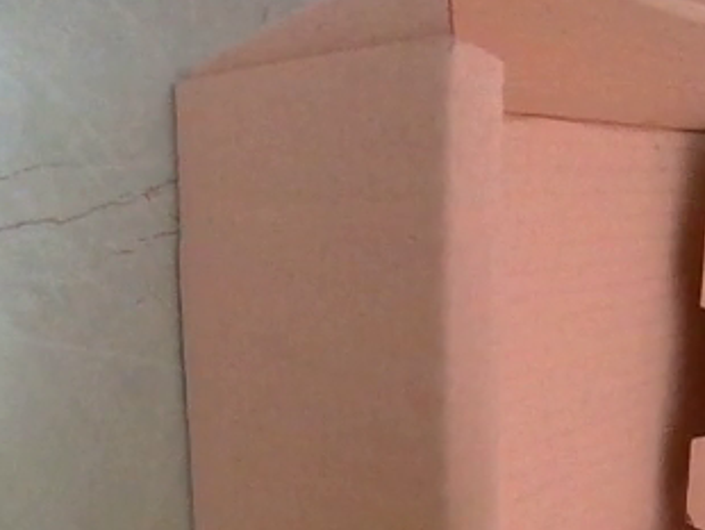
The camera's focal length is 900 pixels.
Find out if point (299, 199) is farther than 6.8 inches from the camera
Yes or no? No.
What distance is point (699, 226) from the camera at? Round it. 7 inches.
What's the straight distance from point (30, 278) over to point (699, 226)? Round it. 6 inches.
